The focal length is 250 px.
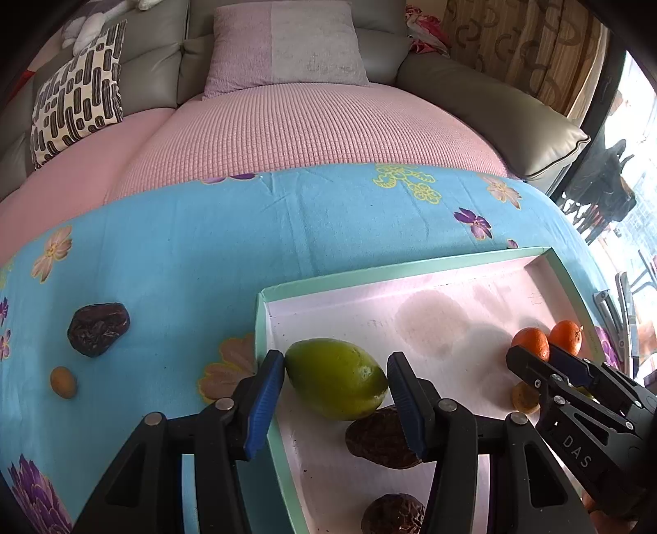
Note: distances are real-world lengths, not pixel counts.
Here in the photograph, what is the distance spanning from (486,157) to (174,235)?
0.509 meters

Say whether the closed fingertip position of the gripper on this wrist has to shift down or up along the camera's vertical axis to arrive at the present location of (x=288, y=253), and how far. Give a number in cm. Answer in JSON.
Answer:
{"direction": "up", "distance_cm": 6.2}

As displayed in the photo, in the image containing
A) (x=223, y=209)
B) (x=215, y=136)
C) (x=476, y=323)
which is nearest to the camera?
(x=476, y=323)

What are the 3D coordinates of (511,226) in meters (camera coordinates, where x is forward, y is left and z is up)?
(0.244, -0.217, 0.077)

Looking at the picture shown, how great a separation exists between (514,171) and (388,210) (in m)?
0.401

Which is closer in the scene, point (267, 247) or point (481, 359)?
point (481, 359)

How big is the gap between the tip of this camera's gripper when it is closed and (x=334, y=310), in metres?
0.037

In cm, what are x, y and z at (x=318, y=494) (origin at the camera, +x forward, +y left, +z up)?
(10.2, 0.8, -11.0)

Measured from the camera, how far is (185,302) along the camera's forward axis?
0.155 meters

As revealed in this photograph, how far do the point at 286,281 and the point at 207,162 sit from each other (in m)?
0.214

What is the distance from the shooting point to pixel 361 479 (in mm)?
109

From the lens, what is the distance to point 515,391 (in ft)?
0.429

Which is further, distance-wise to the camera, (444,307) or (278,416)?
(444,307)

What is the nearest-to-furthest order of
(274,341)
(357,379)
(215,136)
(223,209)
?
(357,379), (274,341), (223,209), (215,136)

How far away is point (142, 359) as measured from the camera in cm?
12.9

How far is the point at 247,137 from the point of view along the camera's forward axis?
28.1 cm

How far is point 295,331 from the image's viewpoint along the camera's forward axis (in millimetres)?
150

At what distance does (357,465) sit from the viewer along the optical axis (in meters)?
0.113

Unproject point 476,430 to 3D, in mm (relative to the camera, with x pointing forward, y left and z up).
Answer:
(58, -43, -42)

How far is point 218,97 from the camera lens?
15.22 inches

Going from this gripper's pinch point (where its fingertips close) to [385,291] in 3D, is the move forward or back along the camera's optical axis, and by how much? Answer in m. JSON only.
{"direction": "forward", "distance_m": 0.034}

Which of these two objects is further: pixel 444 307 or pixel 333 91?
pixel 333 91

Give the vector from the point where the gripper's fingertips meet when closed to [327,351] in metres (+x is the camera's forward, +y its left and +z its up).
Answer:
(-0.019, 0.002, 0.007)

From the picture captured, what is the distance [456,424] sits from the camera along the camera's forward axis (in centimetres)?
6.2

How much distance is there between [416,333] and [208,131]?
15.03 inches

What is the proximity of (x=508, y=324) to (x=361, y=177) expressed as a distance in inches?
7.88

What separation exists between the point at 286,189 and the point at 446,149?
0.292 meters
